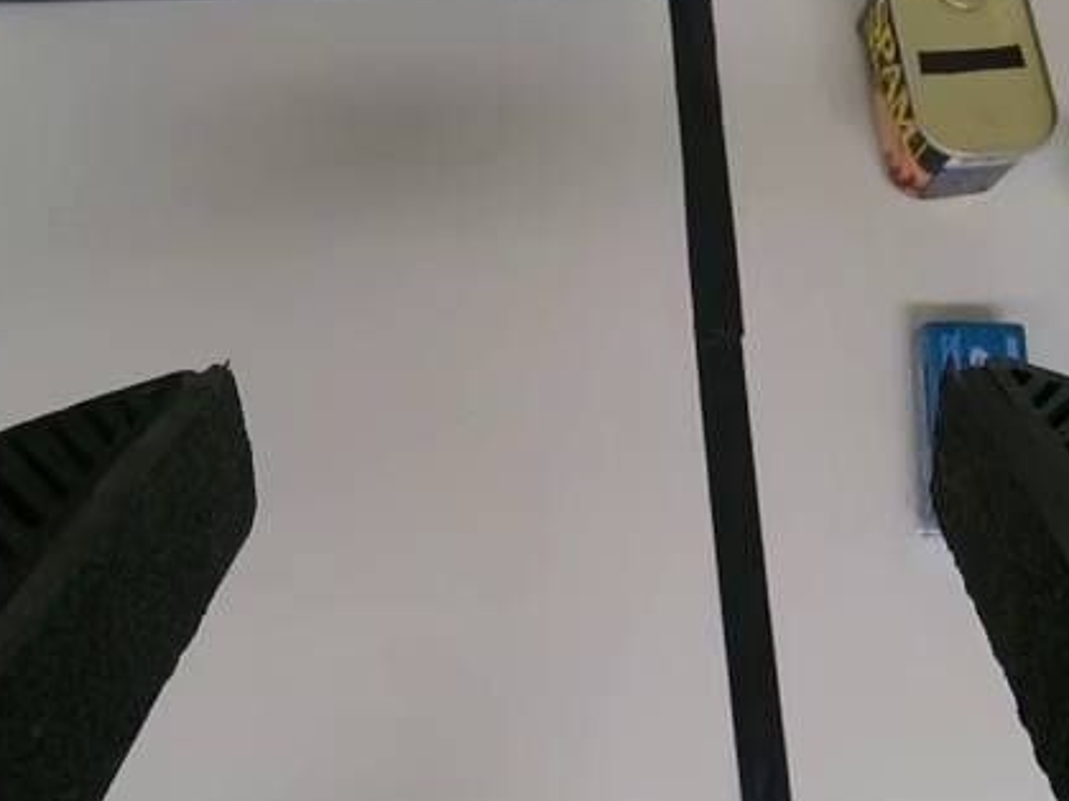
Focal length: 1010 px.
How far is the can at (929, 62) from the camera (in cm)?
37.8
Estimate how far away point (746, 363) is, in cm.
39.2
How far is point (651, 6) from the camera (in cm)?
43.3
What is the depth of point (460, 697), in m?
0.353
